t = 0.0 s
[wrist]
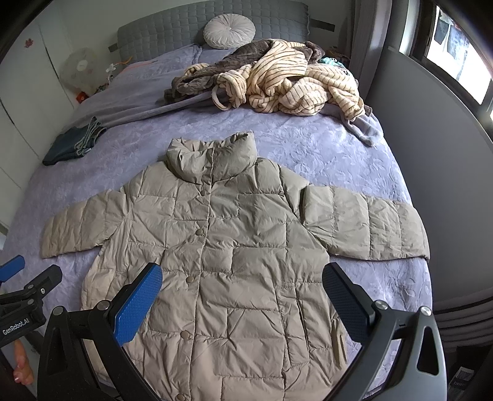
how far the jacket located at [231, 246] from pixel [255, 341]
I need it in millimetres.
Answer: 179 mm
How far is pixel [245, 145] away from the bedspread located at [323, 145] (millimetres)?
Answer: 249 mm
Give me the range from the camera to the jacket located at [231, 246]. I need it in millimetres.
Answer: 350 mm
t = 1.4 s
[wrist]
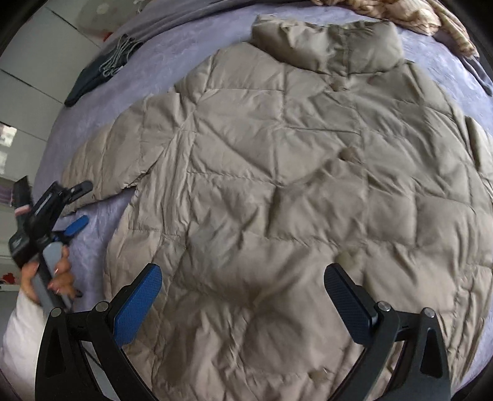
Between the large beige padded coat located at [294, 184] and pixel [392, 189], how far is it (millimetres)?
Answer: 95 mm
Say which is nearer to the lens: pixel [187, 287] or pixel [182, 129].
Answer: pixel [187, 287]
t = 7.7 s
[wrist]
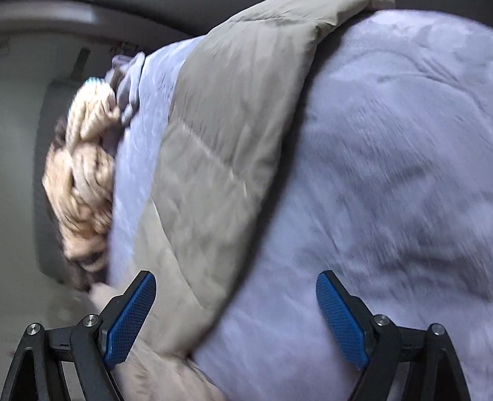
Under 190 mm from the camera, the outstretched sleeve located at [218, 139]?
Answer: yes
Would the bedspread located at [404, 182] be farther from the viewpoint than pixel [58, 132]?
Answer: no
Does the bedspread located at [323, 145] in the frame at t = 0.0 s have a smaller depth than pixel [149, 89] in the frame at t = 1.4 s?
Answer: no
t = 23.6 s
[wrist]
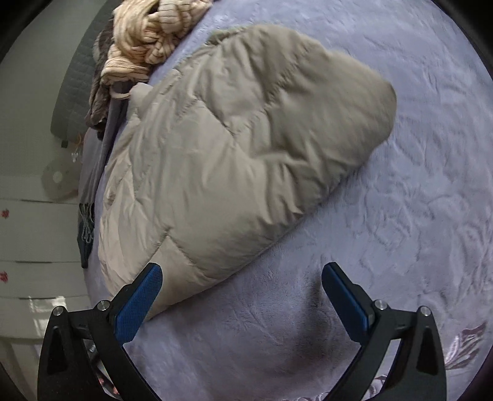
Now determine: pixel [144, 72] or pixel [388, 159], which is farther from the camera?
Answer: pixel [144, 72]
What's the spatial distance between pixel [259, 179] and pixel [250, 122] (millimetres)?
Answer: 44 mm
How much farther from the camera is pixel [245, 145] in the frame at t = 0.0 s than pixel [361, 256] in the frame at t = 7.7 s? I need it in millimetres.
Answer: 323 mm
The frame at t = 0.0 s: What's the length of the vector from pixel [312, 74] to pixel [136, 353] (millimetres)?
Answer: 896 mm
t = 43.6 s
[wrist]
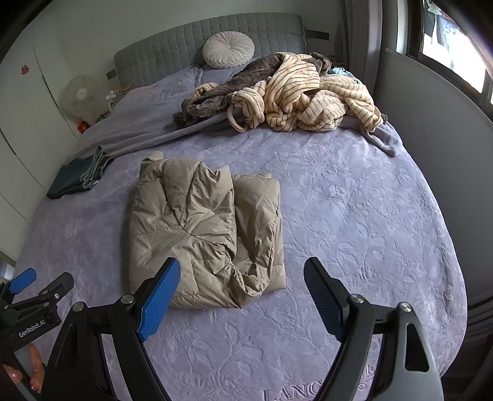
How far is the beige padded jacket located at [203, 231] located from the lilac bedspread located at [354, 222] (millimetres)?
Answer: 312 mm
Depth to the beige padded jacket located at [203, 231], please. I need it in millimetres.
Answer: 289 mm
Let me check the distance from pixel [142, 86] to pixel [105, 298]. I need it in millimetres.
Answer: 1629 mm
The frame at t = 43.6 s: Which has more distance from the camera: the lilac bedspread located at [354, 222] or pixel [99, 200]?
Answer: pixel [99, 200]
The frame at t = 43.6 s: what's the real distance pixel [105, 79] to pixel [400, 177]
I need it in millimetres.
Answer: 2329 mm
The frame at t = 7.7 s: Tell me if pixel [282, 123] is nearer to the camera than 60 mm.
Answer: no
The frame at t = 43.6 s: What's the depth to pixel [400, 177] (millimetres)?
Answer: 391 mm
